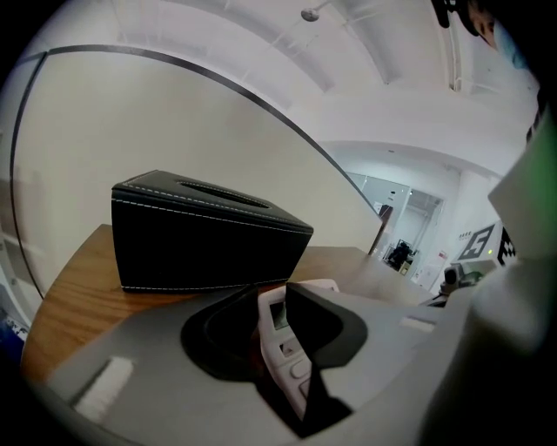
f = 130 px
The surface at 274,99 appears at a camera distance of two hundred ninety-eight centimetres.
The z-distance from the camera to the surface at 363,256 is fifty-eight centimetres.
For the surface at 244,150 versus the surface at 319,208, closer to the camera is the surface at 244,150.
